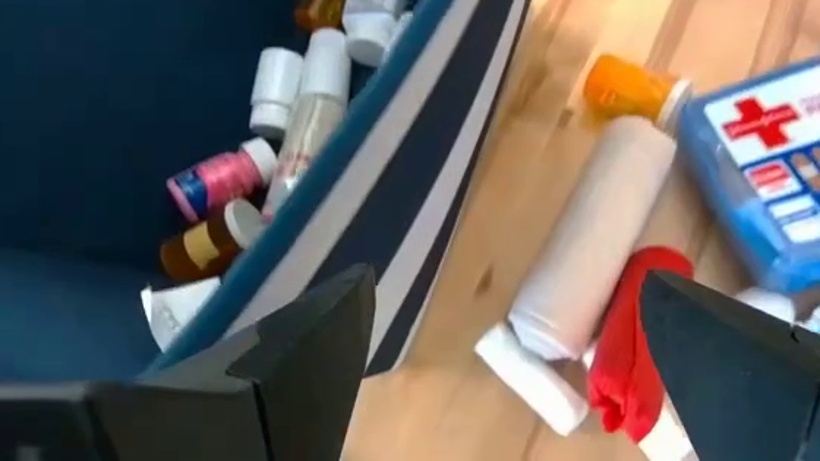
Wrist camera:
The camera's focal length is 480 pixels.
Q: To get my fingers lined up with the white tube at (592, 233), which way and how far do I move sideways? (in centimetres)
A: Measured left/right from the fingertips, the white tube at (592, 233) sits 7.1 centimetres to the right.
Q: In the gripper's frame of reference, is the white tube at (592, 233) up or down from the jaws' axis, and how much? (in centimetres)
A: The up/down offset of the white tube at (592, 233) from the tool axis, in the end effector's frame, is 6.7 centimetres down.
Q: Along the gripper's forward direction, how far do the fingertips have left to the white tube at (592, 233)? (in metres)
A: Along the tool axis, the white tube at (592, 233) sits beyond the tool tip by 0.181 metres.
